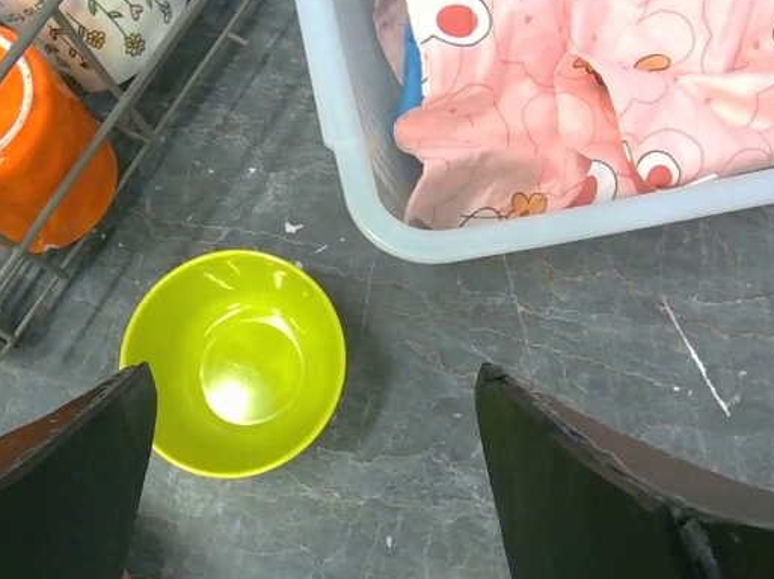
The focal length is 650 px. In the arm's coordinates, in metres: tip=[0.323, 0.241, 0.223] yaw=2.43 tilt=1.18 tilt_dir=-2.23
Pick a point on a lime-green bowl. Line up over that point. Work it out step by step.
Lime-green bowl: at (233, 332)
Going straight down, the gripper lands at: (362, 447)
Offset right in the image ≈ -0.071 m
Offset up in the image ≈ 0.063 m
Image right, in the arm's axes = (cos(yaw), sin(yaw)) = (cos(2.43), sin(2.43)) = (-0.757, 0.653)
Image up, in the arm's axes = (-sin(yaw), cos(yaw)) = (-0.653, -0.757)
Move = offset right * image right + offset up * image up = -0.071 * (-0.757, 0.653) + 0.063 * (-0.653, -0.757) = (0.013, -0.094) m
Target = tip + move = (0.323, 0.241) + (0.013, -0.094) = (0.336, 0.147) m
Distance to move = sqrt(0.013^2 + (-0.094)^2) = 0.095 m
Lined up before moving (within 0.02 m)? 0.095 >= 0.02, so no
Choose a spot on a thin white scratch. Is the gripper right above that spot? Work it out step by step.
Thin white scratch: at (694, 356)
Going straight down, the gripper lands at: (362, 447)
Offset right in the image ≈ 0.176 m
Offset up in the image ≈ 0.045 m
Image right, in the arm's axes = (cos(yaw), sin(yaw)) = (cos(2.43), sin(2.43)) = (-0.757, 0.653)
Image up, in the arm's axes = (-sin(yaw), cos(yaw)) = (-0.653, -0.757)
Move = offset right * image right + offset up * image up = 0.176 * (-0.757, 0.653) + 0.045 * (-0.653, -0.757) = (-0.163, 0.081) m
Target = tip + move = (0.323, 0.241) + (-0.163, 0.081) = (0.160, 0.322) m
Distance to move = sqrt((-0.163)^2 + 0.081^2) = 0.182 m
Lined up (within 0.02 m)? 0.182 >= 0.02, so no
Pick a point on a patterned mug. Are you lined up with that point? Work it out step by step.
Patterned mug: at (125, 0)
Going straight down, the gripper lands at: (362, 447)
Offset right in the image ≈ -0.112 m
Offset up in the image ≈ 0.215 m
Image right, in the arm's axes = (cos(yaw), sin(yaw)) = (cos(2.43), sin(2.43)) = (-0.757, 0.653)
Image up, in the arm's axes = (-sin(yaw), cos(yaw)) = (-0.653, -0.757)
Move = offset right * image right + offset up * image up = -0.112 * (-0.757, 0.653) + 0.215 * (-0.653, -0.757) = (-0.056, -0.236) m
Target = tip + move = (0.323, 0.241) + (-0.056, -0.236) = (0.267, 0.005) m
Distance to move = sqrt((-0.056)^2 + (-0.236)^2) = 0.243 m
Lined up (within 0.02 m)? 0.243 >= 0.02, so no
